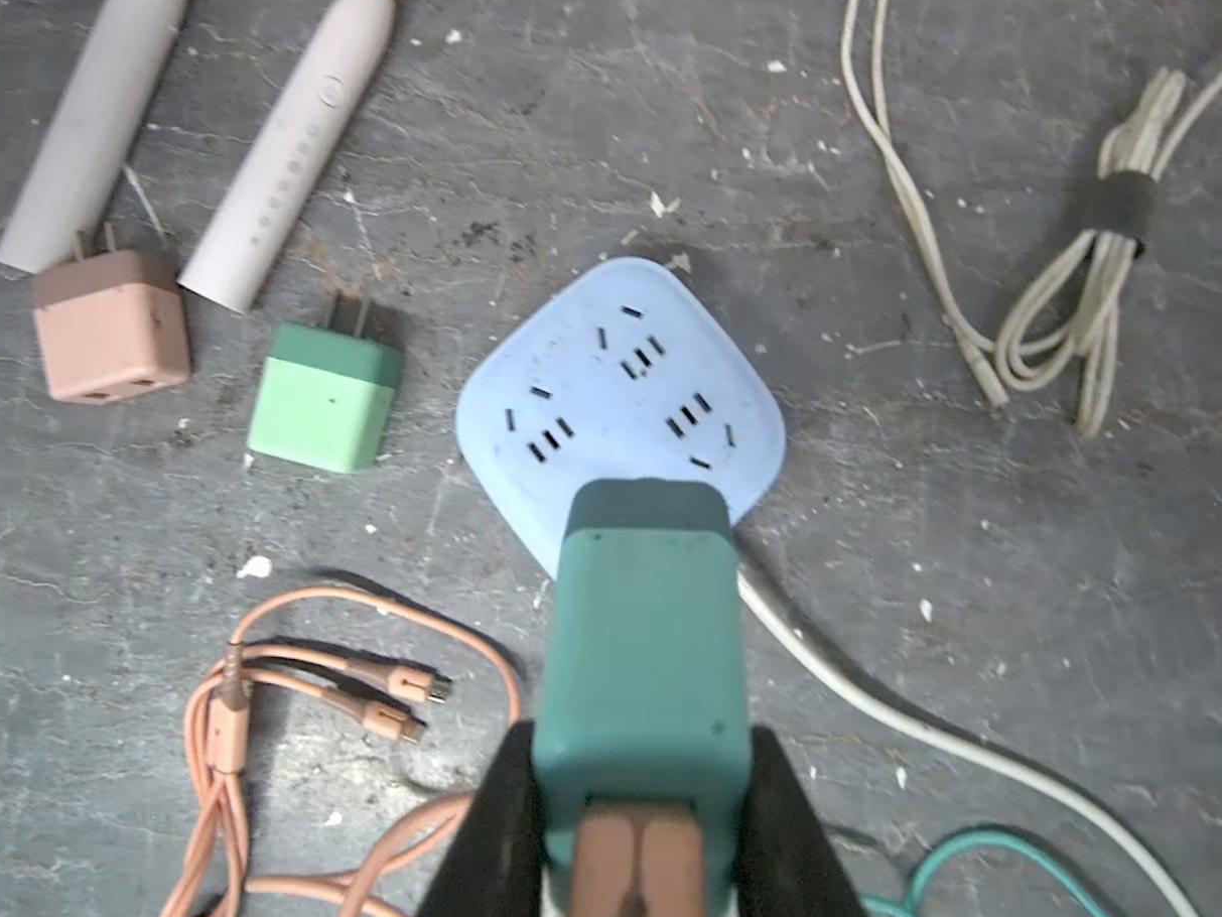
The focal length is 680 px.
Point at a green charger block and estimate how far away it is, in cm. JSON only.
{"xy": [329, 383], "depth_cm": 23.9}
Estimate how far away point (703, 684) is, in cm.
8.7
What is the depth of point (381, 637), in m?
0.25
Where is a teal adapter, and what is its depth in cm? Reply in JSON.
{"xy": [645, 693], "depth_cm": 8.5}
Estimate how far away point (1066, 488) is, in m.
0.26
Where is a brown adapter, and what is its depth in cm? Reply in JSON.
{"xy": [114, 346], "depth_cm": 24.2}
